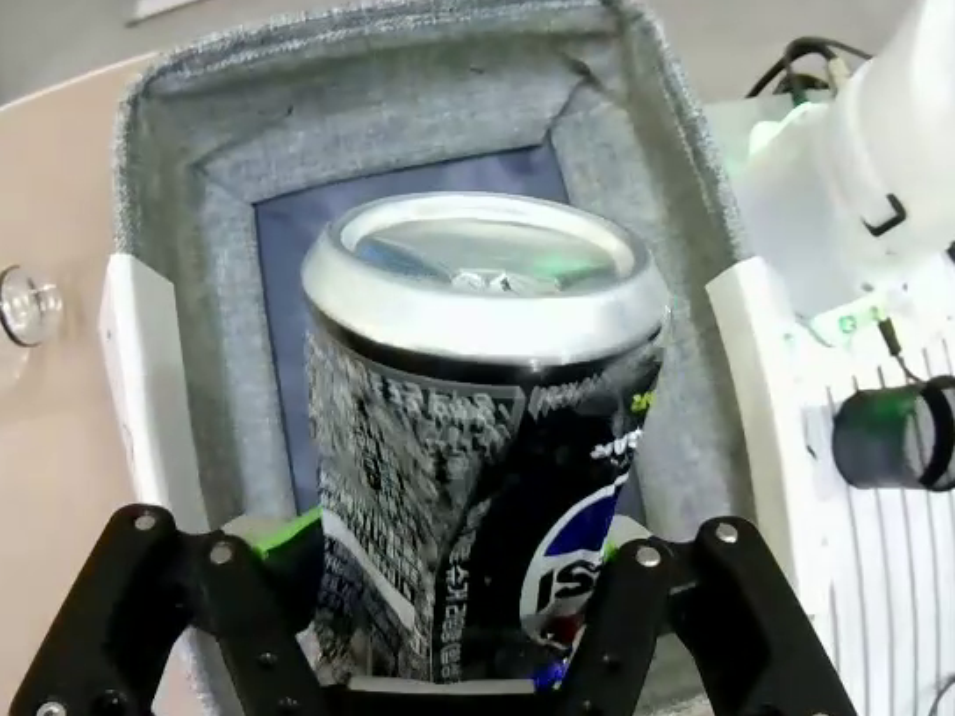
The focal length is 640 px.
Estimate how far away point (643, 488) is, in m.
0.270
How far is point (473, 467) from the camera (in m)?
0.085
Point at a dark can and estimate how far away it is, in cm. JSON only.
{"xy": [485, 344], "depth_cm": 7.8}
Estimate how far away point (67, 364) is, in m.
0.314
